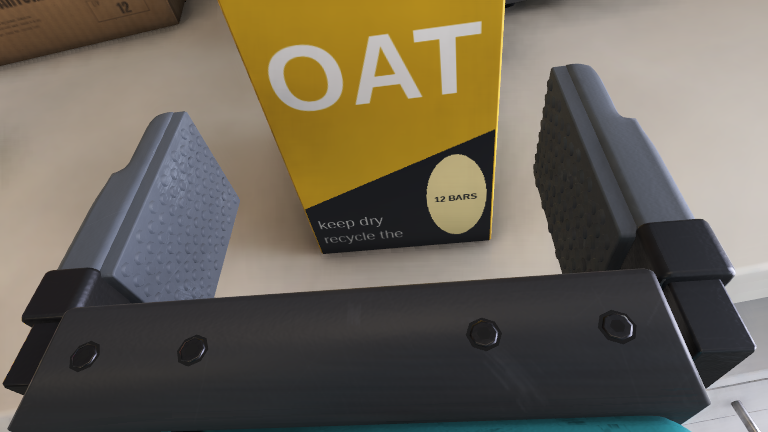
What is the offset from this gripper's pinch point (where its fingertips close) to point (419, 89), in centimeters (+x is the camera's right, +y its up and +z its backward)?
(1.5, 2.0, -1.5)

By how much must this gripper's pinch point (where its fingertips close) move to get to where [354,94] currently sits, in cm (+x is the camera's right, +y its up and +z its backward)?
(-0.6, 1.9, -1.7)

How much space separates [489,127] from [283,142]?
7.4cm

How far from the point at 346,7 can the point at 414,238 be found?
0.107m

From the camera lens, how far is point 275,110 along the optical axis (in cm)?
15.1

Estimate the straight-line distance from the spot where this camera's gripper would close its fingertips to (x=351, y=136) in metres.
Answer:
0.032

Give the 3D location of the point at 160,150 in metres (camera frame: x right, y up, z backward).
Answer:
(-0.056, 0.016, -0.111)

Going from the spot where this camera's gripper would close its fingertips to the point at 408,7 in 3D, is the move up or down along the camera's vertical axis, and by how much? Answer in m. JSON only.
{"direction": "up", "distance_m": 0.038}

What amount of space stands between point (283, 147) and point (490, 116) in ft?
0.245

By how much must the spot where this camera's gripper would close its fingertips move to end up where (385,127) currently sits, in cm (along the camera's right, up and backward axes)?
(0.4, 1.0, -2.7)

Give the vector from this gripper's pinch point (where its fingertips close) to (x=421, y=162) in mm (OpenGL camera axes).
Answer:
(18, -1, -39)

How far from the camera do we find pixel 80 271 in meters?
0.087

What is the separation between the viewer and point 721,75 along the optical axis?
0.259 meters

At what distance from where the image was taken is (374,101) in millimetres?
149

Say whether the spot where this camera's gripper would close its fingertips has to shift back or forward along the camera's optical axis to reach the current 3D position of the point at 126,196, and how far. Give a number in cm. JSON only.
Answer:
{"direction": "back", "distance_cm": 2.9}

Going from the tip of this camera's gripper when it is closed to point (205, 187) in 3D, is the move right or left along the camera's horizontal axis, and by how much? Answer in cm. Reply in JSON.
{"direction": "left", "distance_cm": 4.7}

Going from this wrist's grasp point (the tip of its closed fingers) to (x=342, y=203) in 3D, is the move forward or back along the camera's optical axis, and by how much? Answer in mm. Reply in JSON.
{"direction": "forward", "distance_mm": 56}

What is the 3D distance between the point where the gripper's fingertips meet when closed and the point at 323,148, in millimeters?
39

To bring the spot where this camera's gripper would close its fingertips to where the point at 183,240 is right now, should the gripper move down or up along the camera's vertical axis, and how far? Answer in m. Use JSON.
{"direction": "down", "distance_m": 0.027}

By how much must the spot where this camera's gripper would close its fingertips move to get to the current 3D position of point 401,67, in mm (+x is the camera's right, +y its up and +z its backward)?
(9, 25, -10)
